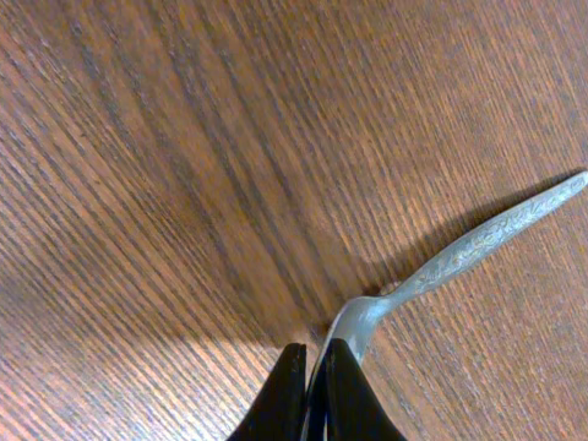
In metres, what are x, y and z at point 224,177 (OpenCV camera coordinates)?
(-0.017, -0.011, 0.098)

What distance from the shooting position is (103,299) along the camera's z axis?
0.092 meters

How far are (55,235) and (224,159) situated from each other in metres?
0.040

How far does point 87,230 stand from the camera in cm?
9.1

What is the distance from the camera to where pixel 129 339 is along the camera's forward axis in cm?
9.5

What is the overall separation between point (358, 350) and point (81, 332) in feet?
0.228

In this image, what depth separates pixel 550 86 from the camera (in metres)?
0.125

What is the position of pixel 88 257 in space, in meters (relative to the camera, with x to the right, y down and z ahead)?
(-0.045, 0.008, 0.091)

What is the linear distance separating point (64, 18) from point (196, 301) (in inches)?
2.68

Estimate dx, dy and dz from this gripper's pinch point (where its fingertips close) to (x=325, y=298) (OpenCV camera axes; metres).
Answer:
(0.003, -0.013, 0.013)

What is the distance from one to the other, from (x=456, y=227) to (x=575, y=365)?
76mm

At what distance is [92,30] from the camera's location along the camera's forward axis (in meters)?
0.088

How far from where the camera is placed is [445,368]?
12.1 centimetres

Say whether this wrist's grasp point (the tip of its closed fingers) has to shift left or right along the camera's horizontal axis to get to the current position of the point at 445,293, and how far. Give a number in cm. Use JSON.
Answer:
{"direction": "right", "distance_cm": 4.1}

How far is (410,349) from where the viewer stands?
0.117m

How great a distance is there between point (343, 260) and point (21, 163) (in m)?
0.077

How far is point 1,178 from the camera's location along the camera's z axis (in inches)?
3.36

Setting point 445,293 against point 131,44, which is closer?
point 131,44

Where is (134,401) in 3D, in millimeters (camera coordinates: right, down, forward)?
(-38, 43, 96)

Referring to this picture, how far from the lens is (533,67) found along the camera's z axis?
123 mm

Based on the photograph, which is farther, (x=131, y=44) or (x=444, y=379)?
(x=444, y=379)

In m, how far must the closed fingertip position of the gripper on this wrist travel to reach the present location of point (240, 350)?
0.020

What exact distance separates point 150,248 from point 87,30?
0.049m

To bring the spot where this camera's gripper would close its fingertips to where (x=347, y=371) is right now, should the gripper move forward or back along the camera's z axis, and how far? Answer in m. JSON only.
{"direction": "back", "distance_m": 0.020}
